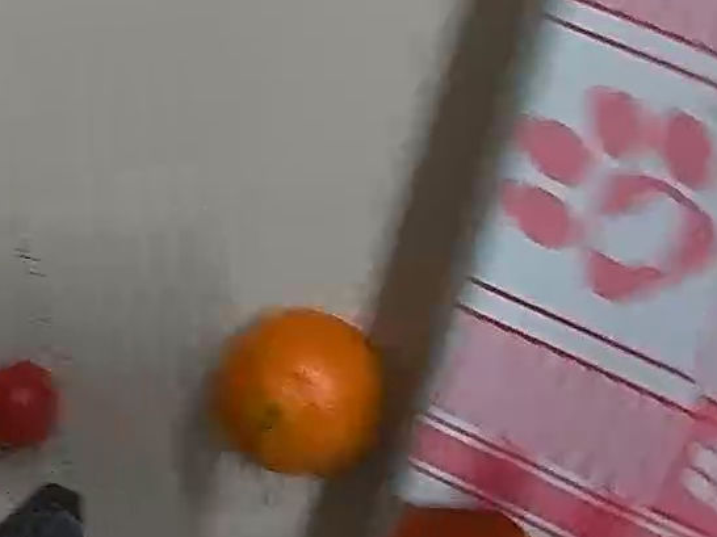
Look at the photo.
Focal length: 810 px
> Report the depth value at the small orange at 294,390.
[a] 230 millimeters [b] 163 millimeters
b
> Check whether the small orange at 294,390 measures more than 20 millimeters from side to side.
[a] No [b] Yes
b
